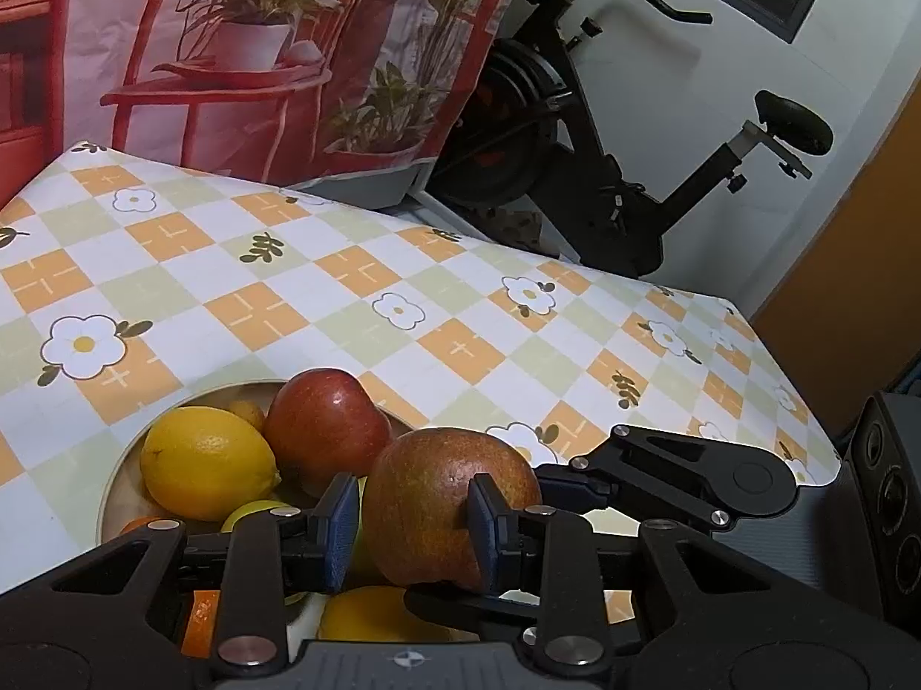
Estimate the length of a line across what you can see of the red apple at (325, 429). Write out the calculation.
Physical size: about 5.8 cm
Opposite edges: (283, 474), (364, 389)
Apparent size = sqrt((364 - 283)^2 + (474 - 389)^2) = 117 px
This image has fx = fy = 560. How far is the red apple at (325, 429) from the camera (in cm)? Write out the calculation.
Depth = focal length * physical size / apparent size = 560 * 5.8 / 117 = 27.8 cm
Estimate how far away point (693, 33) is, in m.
1.204
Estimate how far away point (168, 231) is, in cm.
40.0
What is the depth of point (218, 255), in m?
0.399
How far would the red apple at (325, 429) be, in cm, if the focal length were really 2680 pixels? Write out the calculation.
Depth = focal length * physical size / apparent size = 2680 * 5.8 / 117 = 132.9 cm
